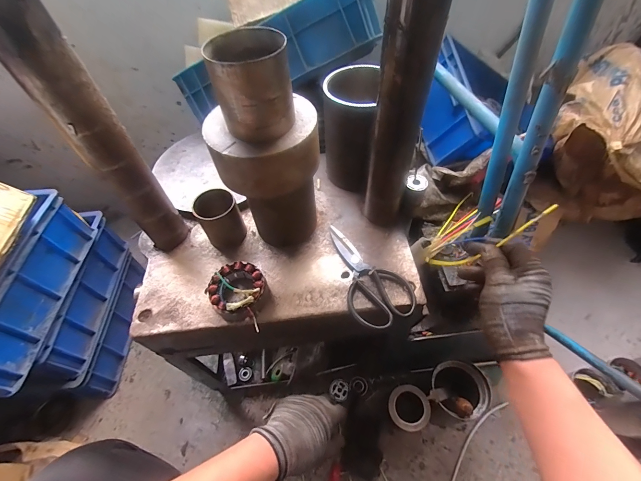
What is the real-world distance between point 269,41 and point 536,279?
1.366 feet

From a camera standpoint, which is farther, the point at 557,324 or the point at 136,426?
the point at 557,324

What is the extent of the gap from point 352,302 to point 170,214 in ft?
1.111

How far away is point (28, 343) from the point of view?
60.1 cm

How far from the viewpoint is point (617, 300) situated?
95.1 cm

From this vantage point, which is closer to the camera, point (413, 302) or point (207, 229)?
point (413, 302)

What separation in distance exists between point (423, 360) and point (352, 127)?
63.5cm

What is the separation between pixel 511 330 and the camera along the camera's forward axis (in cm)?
34.5

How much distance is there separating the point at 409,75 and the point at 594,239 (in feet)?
3.647

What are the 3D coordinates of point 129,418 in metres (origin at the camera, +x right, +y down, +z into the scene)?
(-0.498, 0.464, 0.791)

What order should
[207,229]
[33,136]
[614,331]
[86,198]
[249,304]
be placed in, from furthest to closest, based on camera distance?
1. [86,198]
2. [33,136]
3. [614,331]
4. [207,229]
5. [249,304]

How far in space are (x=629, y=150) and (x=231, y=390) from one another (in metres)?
1.102

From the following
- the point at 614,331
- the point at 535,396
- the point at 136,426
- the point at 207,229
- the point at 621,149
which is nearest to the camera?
the point at 535,396

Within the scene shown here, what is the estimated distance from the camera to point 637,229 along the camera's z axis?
3.328 feet

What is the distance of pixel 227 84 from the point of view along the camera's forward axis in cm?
31.8

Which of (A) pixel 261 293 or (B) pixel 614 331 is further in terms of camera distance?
(B) pixel 614 331

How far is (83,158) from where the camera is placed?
39.3 centimetres

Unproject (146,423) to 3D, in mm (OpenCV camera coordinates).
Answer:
(-444, 467, 775)

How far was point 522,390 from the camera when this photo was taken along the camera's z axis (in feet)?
1.080

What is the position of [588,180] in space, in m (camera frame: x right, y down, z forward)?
(0.786, -0.177, 0.890)

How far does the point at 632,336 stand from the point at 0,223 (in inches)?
59.60

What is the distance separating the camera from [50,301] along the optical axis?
656mm

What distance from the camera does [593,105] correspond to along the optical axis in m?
0.712
